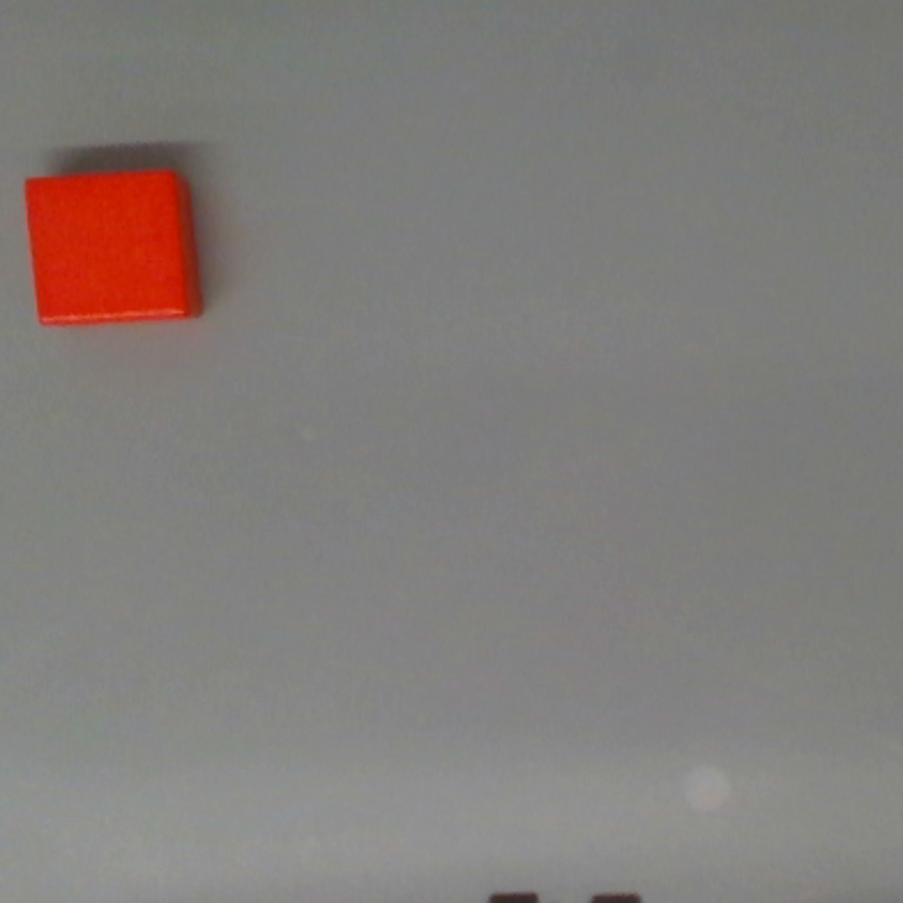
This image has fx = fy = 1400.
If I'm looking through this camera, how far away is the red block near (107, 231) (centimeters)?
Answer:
42.6cm
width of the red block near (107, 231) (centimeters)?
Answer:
4.6cm
